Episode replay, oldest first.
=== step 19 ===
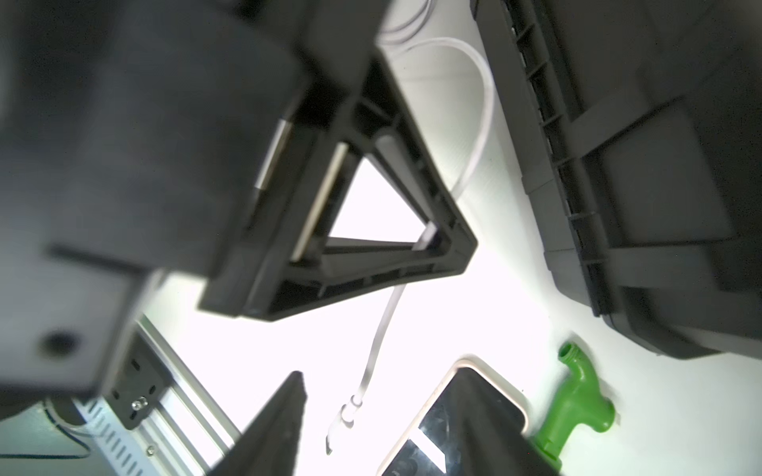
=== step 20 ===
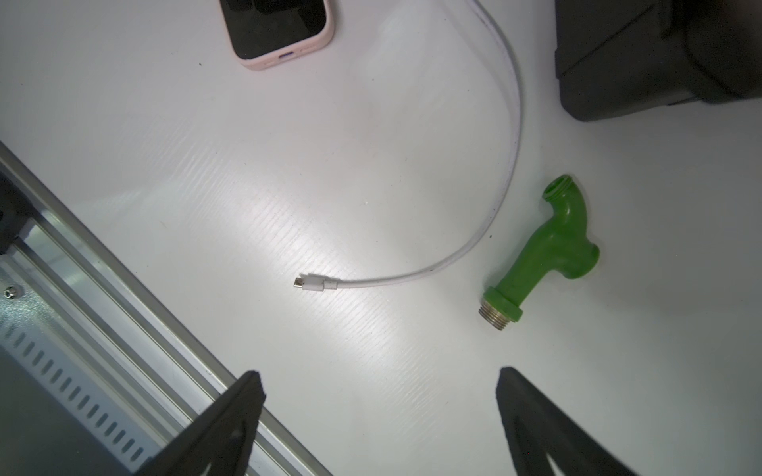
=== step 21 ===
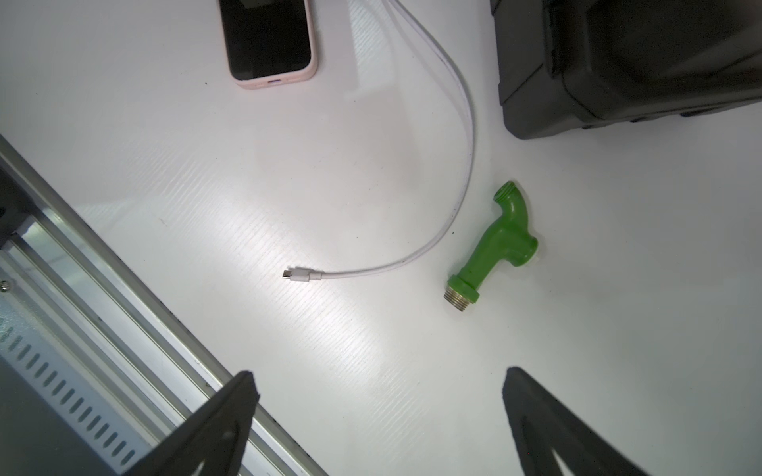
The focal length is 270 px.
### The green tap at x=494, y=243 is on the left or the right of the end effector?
right

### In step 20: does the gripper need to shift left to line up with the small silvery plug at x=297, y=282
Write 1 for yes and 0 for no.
1

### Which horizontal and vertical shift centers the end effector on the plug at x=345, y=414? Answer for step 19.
left: 34 mm, then down: 188 mm

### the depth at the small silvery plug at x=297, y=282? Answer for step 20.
approximately 214 mm

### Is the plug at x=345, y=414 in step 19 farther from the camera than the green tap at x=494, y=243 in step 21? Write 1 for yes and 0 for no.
1

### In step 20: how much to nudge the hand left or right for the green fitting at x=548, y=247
right: 113 mm

